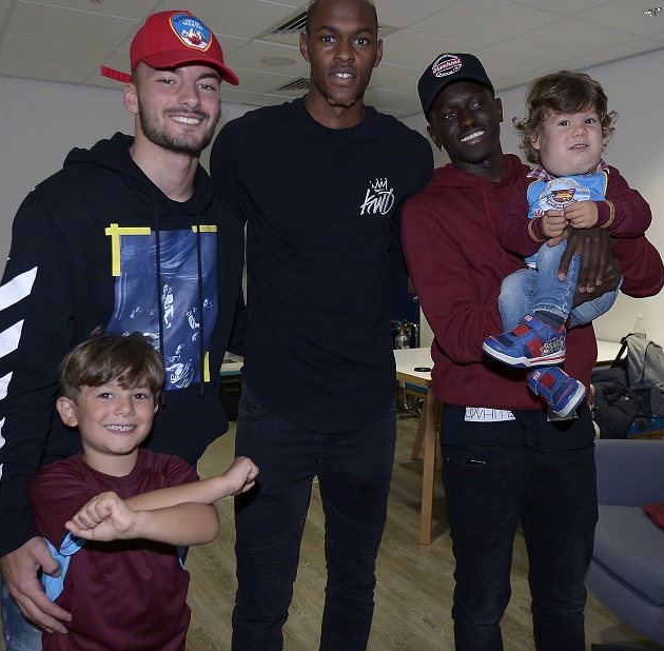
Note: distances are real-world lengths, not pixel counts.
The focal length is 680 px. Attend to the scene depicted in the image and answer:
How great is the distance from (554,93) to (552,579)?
3.61ft

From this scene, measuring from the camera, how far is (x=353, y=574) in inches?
66.9

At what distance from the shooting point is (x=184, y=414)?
1424 mm

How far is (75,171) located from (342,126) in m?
0.64

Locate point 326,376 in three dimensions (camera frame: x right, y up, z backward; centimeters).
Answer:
(-1, -12, -158)

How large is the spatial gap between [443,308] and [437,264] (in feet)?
0.32

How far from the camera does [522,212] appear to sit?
146 centimetres

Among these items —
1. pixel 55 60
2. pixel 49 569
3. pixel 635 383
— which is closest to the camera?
pixel 49 569

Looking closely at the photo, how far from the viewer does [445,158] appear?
650 centimetres

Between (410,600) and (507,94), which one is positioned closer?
(410,600)

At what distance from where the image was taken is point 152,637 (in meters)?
1.22

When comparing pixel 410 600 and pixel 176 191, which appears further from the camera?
pixel 410 600

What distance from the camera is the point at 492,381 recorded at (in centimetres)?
150

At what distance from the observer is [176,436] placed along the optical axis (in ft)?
4.61

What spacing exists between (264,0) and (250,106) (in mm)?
2877

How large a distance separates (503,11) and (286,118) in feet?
9.68

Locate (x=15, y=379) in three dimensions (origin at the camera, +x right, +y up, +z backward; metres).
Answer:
(-0.57, -0.10, -1.20)

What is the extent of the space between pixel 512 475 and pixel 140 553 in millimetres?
796

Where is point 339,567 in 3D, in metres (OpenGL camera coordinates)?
(0.02, -0.61, -1.72)

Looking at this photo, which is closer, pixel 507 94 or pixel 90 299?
pixel 90 299

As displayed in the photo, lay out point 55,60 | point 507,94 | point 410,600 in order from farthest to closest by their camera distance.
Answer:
point 507,94 → point 55,60 → point 410,600

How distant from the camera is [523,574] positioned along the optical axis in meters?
2.98

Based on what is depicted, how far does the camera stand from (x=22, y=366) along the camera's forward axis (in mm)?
1206
